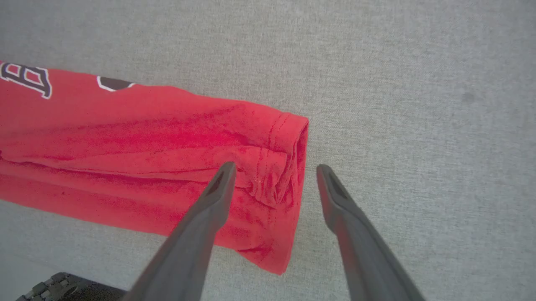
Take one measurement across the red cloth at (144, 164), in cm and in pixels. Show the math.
Actual size ≈ 11.6 cm
Endpoints: (131, 229), (160, 86)
Apparent size = √((160 - 131)² + (229 - 86)²) = 146 px
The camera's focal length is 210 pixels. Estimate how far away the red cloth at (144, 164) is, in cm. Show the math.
Distance = focal length × actual size / apparent size = 210 × 11.6 / 146 = 16.7 cm
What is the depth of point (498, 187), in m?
0.140
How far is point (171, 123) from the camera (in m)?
0.153
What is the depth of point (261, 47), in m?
0.166
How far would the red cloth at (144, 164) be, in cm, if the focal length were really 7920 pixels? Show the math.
Distance = focal length × actual size / apparent size = 7920 × 11.6 / 146 = 629.3 cm
